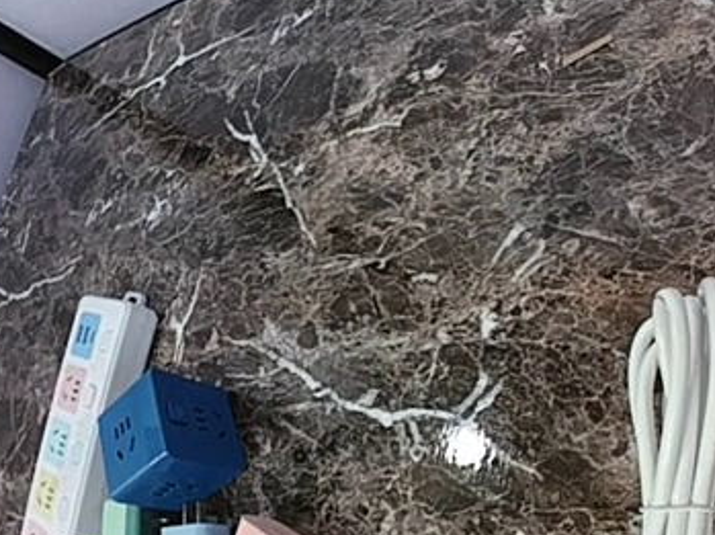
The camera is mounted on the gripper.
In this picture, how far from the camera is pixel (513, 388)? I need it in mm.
309 mm
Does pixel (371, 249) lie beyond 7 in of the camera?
yes
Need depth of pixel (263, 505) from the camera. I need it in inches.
14.9 in
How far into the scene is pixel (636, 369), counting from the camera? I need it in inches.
10.3 in
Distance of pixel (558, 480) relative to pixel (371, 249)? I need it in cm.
16.8 cm
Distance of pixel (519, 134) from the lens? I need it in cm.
35.4 cm
